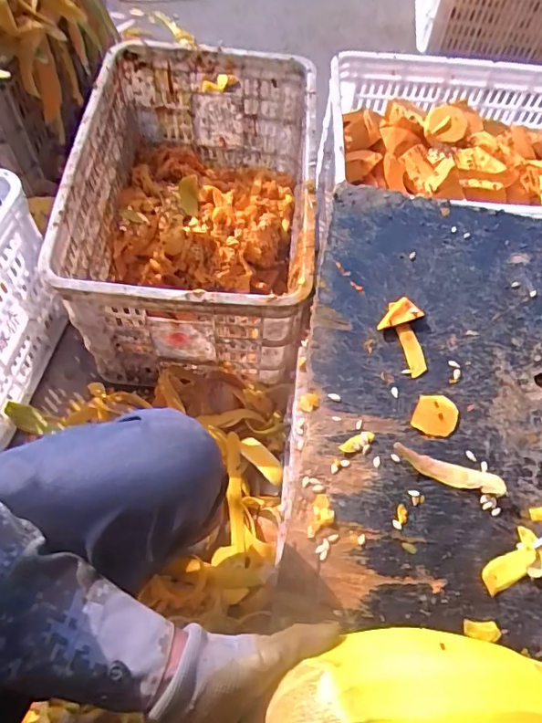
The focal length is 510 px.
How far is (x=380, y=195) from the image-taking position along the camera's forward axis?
2.419 ft

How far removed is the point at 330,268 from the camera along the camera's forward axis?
68.3cm

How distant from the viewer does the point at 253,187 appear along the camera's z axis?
1010 mm

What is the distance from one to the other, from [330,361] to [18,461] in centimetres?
35.5

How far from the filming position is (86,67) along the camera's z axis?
3.671ft

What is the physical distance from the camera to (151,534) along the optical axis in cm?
38.2

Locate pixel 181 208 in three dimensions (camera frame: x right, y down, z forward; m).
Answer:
(-0.162, -0.276, 0.923)

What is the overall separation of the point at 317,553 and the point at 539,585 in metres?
0.224

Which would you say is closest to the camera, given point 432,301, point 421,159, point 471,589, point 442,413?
point 471,589

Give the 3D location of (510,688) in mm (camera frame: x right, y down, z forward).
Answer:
(172, 235, 368)

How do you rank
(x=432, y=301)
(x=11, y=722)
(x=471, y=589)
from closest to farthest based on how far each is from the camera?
1. (x=11, y=722)
2. (x=471, y=589)
3. (x=432, y=301)

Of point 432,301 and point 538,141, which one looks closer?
point 432,301

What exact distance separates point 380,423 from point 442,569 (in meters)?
0.162

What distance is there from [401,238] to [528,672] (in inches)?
20.30

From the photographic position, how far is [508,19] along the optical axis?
1345 mm

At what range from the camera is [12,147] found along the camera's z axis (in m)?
0.985

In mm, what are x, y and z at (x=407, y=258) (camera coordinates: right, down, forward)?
(185, -139, 693)

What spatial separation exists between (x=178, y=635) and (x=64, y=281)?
452mm

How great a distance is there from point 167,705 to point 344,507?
0.811ft

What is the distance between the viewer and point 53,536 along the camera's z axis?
39.4cm

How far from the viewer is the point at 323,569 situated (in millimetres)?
510

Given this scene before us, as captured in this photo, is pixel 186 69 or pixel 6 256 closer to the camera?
pixel 6 256
